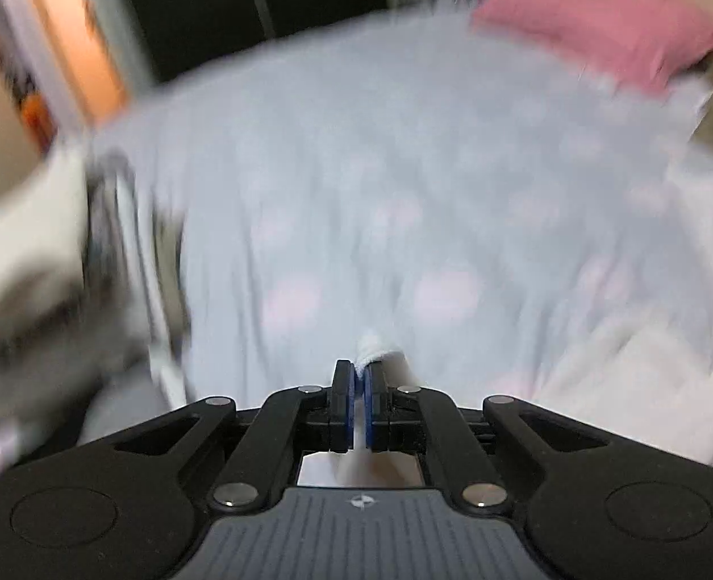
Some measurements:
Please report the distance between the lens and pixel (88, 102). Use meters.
Depth: 3.111 m.

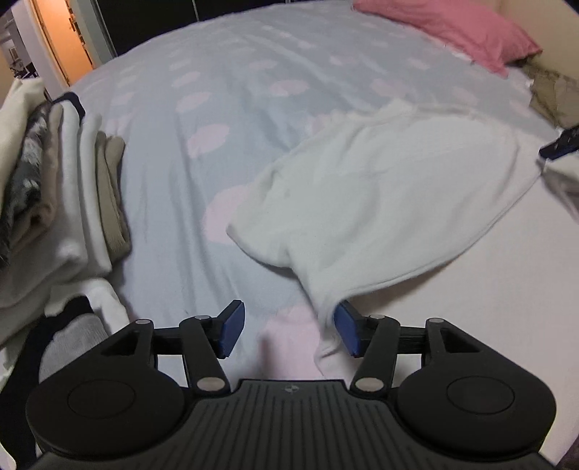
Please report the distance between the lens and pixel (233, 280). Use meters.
Depth: 0.237 m.

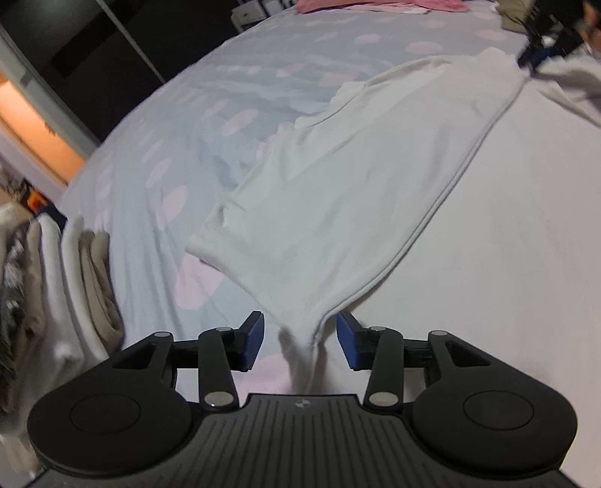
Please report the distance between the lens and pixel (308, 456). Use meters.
Depth: 0.043 m.

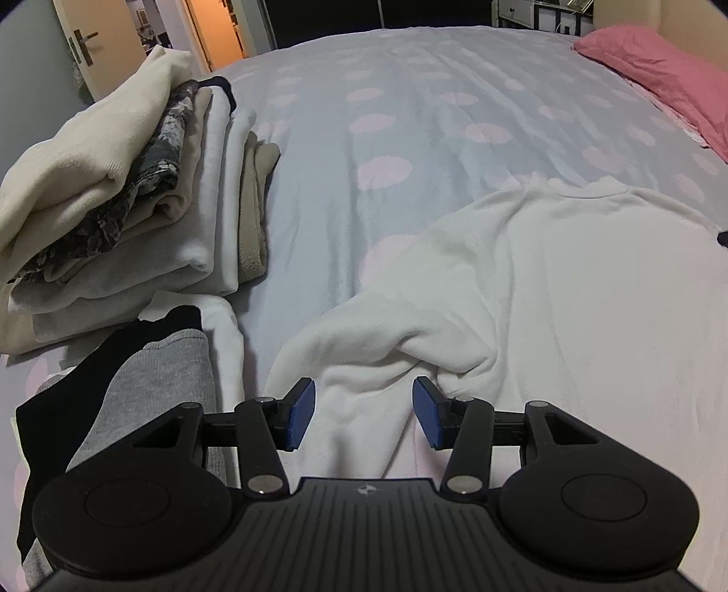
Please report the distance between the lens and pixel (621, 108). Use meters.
Depth: 0.481 m.

